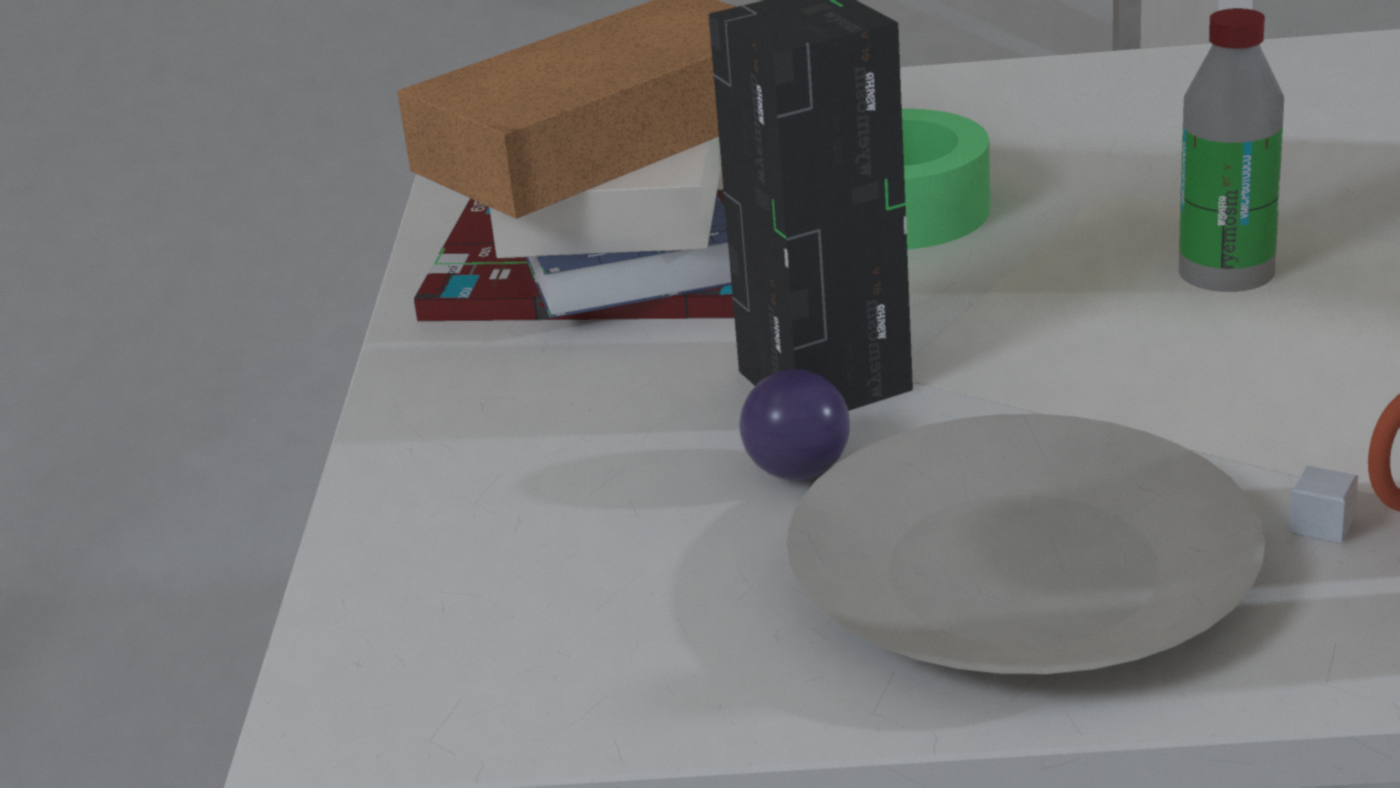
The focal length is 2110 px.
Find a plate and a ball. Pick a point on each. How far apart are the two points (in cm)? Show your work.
Plate: pixel (1025, 543), depth ≈ 101.1 cm
Ball: pixel (794, 424), depth ≈ 105.1 cm
Difference across the image ≈ 12.3 cm
Depth difference = 105.1 - 101.1 = 4.0 cm
Total distance = √(difference across the image² + depth difference²) = √(12.3² + 4.0²) = 12.9 cm
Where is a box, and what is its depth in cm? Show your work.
Location: (815, 192)
Opposite edges: (725, 208), (905, 201)
Size in pixels = √((905 - 725)² + (208 - 201)²) = 180 px
Real size ≈ 9.9 cm
Depth = focal length × real size / size in pixels = 2110 × 9.9 / 180 = 116.0 cm
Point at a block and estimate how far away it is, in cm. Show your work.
Location: (1323, 504)
Opposite edges: (1316, 538), (1329, 470)
Size in pixels = √((1329 - 1316)² + (538 - 470)²) = 69 px
Real size ≈ 3.3 cm
Depth = focal length × real size / size in pixels = 2110 × 3.3 / 69 = 100.9 cm
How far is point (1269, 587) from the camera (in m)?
0.97
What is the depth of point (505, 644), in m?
0.98
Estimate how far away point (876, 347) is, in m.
1.13
